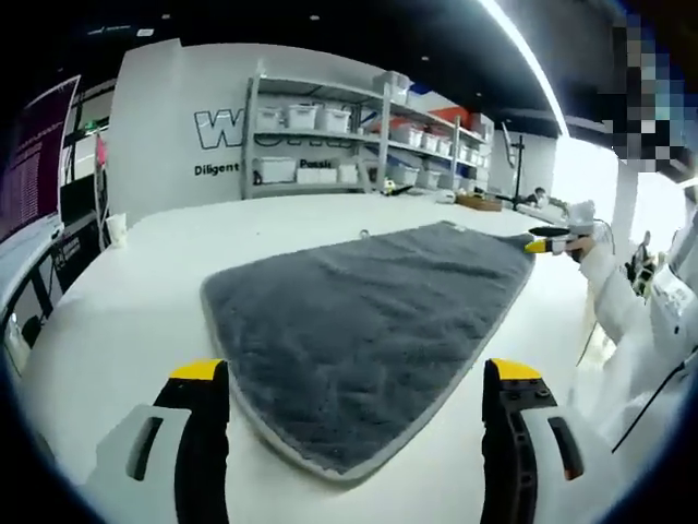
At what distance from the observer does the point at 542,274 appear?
1.289 ft

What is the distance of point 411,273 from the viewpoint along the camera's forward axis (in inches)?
13.65

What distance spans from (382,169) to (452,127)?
175.7 cm

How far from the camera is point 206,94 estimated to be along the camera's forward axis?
1.637 m

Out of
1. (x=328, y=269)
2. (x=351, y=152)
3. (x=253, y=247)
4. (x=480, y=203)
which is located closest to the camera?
(x=328, y=269)

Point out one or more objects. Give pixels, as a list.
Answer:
- small white cup [116,227]
- long ceiling light strip [532,60]
- metal shelving rack [327,137]
- wide white tabletop [131,306]

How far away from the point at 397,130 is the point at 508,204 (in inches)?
73.61

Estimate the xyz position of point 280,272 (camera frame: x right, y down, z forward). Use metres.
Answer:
(-0.105, 0.015, 0.324)

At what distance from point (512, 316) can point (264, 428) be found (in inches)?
12.32

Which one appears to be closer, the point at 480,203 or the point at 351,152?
the point at 480,203

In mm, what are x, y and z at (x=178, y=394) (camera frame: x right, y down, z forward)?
(-73, 55, 64)

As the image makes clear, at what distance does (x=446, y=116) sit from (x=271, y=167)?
3.739 metres

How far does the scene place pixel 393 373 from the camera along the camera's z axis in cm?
17.0

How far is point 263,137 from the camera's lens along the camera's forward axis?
7.342 ft

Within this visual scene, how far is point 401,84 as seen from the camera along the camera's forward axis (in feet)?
7.518

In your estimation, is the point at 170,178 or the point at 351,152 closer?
the point at 170,178

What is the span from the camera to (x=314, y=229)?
0.556 m

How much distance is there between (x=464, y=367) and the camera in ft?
0.590
